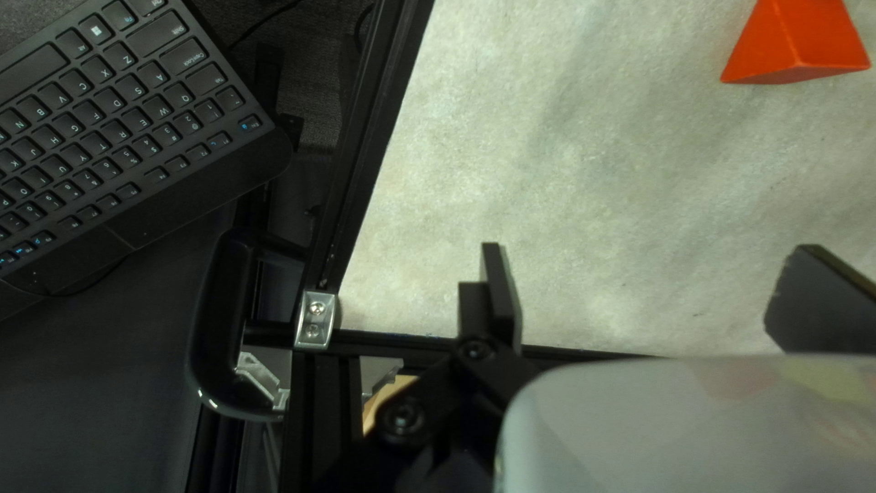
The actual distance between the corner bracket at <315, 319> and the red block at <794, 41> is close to 266 millimetres.
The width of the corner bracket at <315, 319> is 20 millimetres.
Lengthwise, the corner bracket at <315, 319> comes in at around 34 millimetres.
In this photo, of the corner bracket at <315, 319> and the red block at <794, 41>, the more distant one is the corner bracket.
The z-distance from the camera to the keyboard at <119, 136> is 360 millimetres.
